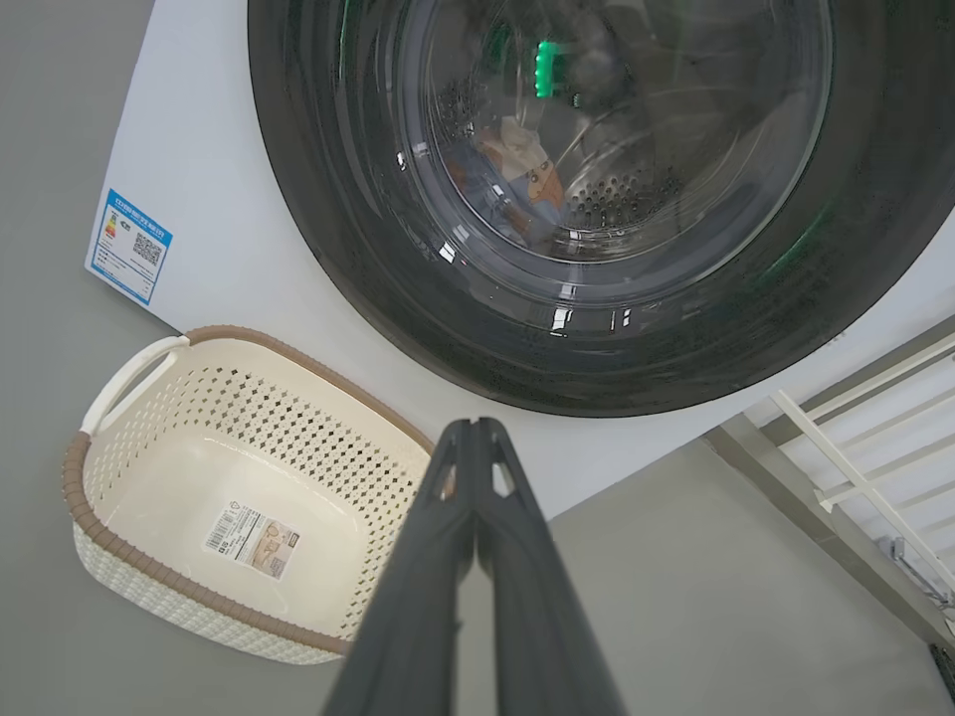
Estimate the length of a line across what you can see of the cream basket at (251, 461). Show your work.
Actual size: about 22.8 cm
Opposite edges: (171, 622), (304, 356)
Size in the image = sqrt((304 - 171)^2 + (622 - 356)^2) = 297 px
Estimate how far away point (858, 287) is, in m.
0.321
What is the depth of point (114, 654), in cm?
34.6
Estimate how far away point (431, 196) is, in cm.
38.9
